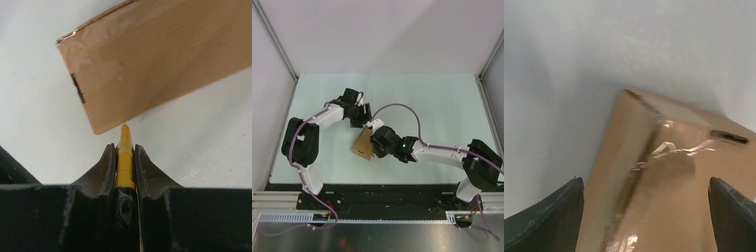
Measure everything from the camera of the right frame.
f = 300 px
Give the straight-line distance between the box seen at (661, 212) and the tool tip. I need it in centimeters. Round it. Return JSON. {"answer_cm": 2}
